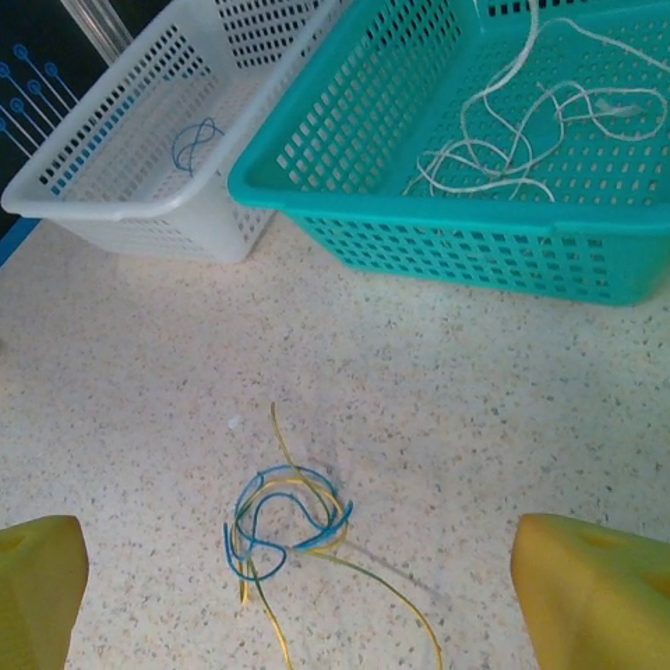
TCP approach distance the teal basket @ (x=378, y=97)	15.2 in
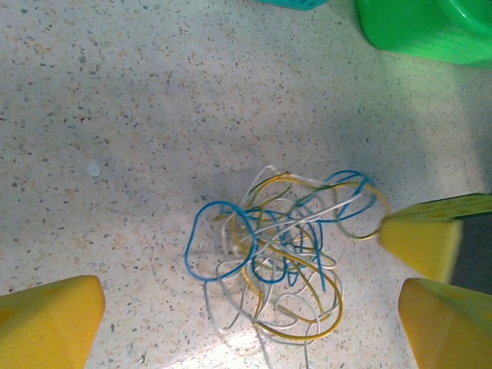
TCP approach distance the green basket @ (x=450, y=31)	9.3 in
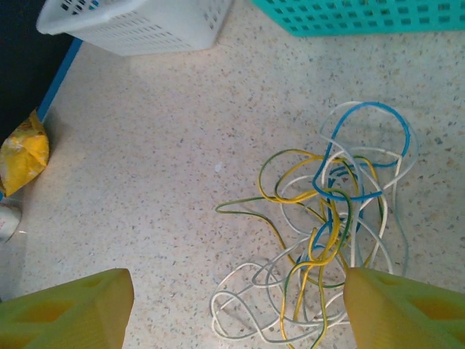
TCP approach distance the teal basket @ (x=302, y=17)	7.1 in
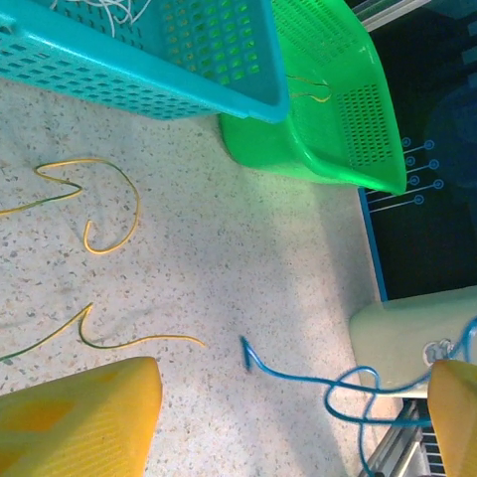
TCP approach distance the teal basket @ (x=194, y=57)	11.4 in
